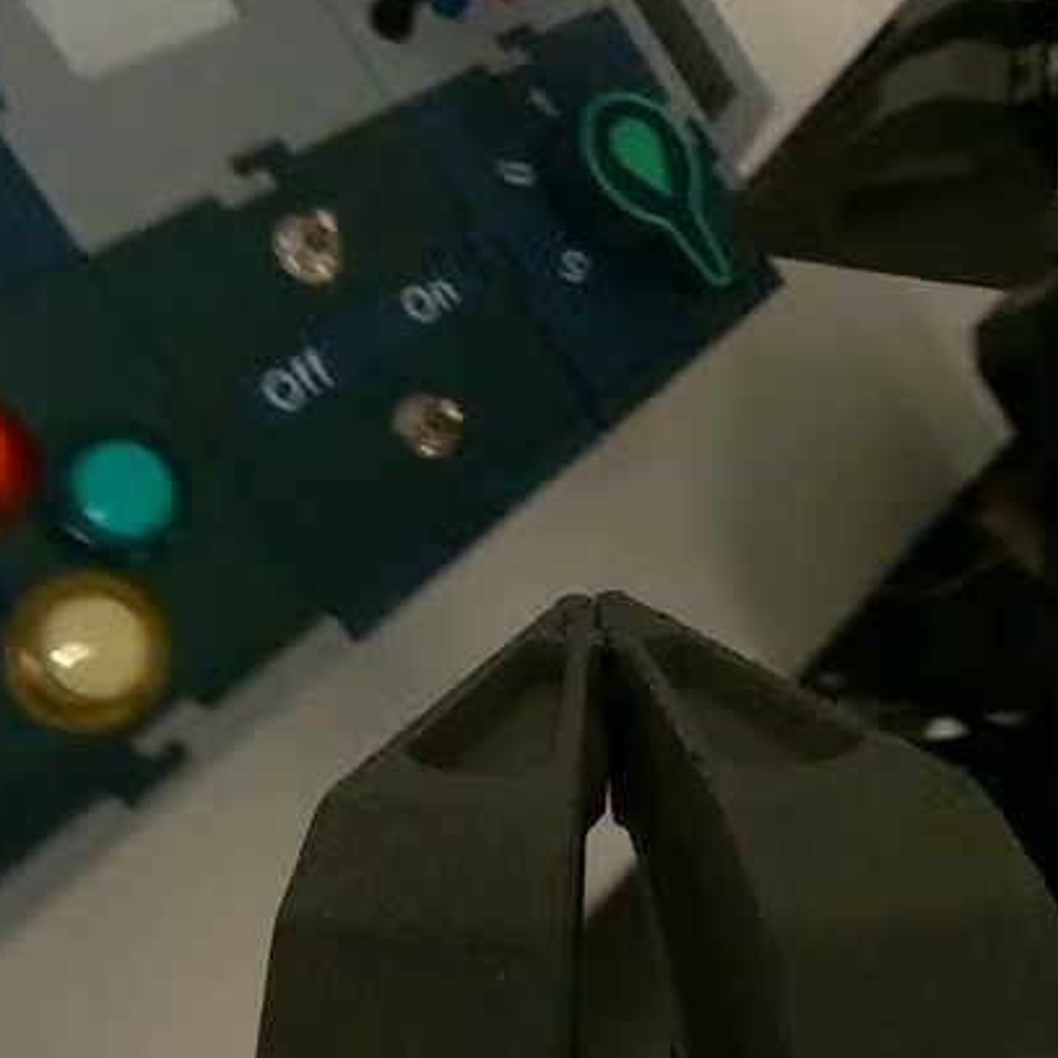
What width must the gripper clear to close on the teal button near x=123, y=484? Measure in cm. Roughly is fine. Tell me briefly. 2 cm, roughly.
